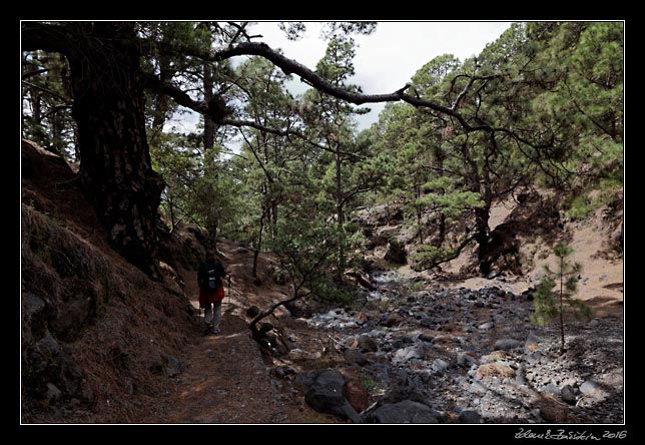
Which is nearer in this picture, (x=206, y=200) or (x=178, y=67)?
(x=178, y=67)

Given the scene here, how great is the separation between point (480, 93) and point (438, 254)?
10.2 m

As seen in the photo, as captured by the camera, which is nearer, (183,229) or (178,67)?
(178,67)

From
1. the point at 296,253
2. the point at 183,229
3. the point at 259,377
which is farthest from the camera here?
the point at 183,229

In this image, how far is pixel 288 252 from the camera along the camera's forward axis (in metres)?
6.95

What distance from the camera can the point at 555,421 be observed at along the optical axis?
4391 mm

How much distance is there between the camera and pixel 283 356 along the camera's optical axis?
268 inches

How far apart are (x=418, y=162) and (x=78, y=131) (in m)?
14.1

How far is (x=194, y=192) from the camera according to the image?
29.3 feet

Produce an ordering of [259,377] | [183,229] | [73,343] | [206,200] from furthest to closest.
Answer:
[183,229], [206,200], [259,377], [73,343]

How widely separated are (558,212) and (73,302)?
17447 millimetres

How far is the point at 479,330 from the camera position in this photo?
8.62 meters

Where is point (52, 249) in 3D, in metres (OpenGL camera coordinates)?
(-3.39, -0.33, -3.82)

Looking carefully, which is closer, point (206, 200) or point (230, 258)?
point (206, 200)

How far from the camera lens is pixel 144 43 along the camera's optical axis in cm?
496

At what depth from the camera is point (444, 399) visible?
5.30m

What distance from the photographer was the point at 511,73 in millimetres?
6480

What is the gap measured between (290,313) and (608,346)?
342 inches

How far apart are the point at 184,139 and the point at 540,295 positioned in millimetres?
11969

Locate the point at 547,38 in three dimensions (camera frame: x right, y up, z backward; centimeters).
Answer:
(711, 581, -962)

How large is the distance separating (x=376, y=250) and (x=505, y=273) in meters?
13.5

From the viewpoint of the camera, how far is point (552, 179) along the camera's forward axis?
5.43m

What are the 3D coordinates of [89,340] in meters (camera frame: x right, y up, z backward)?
(-2.88, -1.46, -3.77)
